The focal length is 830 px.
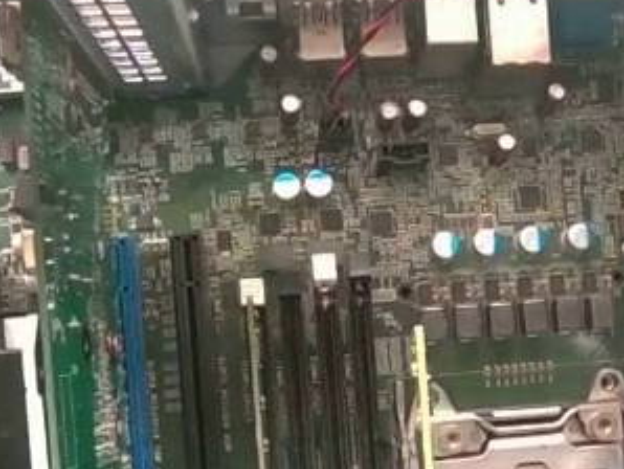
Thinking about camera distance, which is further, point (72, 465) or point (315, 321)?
point (315, 321)

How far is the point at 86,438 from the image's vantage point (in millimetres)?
193

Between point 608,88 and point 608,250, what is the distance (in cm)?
5.1

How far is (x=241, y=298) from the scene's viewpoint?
0.228 m

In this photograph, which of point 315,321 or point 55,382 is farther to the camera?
point 315,321

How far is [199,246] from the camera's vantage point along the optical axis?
0.244m

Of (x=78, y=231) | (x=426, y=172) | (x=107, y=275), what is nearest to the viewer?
(x=78, y=231)

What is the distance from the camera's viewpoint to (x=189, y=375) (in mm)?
244

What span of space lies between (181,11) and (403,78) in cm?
7.4

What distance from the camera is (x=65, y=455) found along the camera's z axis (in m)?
0.180

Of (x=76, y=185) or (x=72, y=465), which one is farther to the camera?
(x=76, y=185)

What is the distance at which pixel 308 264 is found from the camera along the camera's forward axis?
0.819ft

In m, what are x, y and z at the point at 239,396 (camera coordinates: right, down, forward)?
(-0.021, 0.048, 0.244)

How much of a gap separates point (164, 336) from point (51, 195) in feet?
0.232

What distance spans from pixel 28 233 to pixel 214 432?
0.087 m

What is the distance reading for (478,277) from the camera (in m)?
0.250

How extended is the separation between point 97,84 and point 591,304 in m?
0.153

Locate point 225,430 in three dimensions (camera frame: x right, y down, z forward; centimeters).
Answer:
(-2.6, 5.8, 24.3)

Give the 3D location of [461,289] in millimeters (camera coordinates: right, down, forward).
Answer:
(45, 17, 249)

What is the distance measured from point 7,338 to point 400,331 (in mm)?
112

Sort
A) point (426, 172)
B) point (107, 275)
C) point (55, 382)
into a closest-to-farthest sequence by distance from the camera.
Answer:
point (55, 382), point (107, 275), point (426, 172)

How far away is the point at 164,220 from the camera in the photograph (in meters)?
0.254

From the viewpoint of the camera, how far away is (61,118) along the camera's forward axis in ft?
0.670
